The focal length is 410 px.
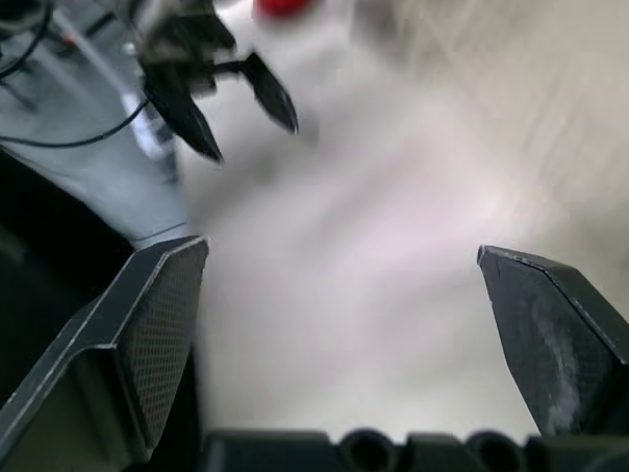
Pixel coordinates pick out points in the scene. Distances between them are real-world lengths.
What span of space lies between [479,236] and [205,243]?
7.64 inches

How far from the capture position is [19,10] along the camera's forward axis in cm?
29.5

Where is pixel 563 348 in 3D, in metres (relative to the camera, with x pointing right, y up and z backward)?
(0.043, -0.019, -0.068)

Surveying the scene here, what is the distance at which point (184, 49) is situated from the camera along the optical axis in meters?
0.292

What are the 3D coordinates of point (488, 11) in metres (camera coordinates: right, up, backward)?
(0.142, 0.182, -0.325)

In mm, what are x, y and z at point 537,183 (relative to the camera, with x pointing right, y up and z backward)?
(138, 32, -247)

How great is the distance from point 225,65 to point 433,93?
16.7 cm

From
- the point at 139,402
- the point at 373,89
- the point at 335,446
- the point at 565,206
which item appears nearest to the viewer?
the point at 335,446

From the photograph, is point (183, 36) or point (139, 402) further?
point (183, 36)

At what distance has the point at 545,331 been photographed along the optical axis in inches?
2.90

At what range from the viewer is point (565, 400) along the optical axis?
0.222ft

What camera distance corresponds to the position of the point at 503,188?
0.839ft

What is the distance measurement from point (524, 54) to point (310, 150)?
0.179 m

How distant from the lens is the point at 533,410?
2.99 inches

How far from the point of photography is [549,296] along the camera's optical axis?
7.3 centimetres

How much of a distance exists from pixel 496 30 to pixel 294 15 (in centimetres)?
22.1

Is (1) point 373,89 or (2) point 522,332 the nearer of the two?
(2) point 522,332

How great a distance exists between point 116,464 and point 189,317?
0.096 ft

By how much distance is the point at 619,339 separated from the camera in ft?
0.197

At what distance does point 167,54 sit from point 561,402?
306 millimetres

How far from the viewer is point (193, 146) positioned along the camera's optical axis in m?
0.292

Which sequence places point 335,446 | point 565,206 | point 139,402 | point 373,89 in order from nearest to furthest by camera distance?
point 335,446, point 139,402, point 565,206, point 373,89

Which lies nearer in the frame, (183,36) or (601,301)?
(601,301)
